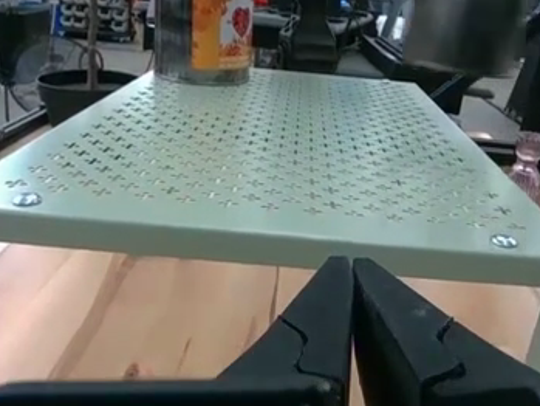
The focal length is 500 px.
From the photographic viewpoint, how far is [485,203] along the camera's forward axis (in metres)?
0.206

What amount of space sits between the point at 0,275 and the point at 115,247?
9.64 inches

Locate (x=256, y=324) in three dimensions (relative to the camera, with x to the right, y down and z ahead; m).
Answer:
(-0.009, 0.084, 0.353)

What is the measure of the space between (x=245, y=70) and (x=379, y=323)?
13.51 inches

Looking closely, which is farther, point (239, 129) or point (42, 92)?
point (42, 92)

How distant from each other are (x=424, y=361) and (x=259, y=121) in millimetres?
249

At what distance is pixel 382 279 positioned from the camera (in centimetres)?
9.2

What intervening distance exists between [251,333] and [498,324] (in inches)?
7.43

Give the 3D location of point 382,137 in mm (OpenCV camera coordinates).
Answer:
(65, -38, 281)

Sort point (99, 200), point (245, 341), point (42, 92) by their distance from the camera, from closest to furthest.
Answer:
point (99, 200), point (245, 341), point (42, 92)

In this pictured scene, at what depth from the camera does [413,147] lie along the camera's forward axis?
10.53 inches

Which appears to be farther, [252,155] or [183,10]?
[183,10]

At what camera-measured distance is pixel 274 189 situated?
20.8 centimetres

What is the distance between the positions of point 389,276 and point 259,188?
120 millimetres

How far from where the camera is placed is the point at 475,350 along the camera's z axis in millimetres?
64

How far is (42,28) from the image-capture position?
3537 mm

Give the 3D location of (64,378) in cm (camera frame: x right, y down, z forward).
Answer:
(-11.9, 10.2, 30.1)

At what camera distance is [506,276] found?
0.560 ft

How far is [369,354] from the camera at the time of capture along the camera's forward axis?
0.085m

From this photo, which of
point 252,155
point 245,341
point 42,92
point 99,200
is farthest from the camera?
point 42,92

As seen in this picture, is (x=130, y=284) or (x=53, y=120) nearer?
(x=130, y=284)

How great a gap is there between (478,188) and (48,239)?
0.177 metres

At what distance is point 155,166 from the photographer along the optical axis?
0.221 m
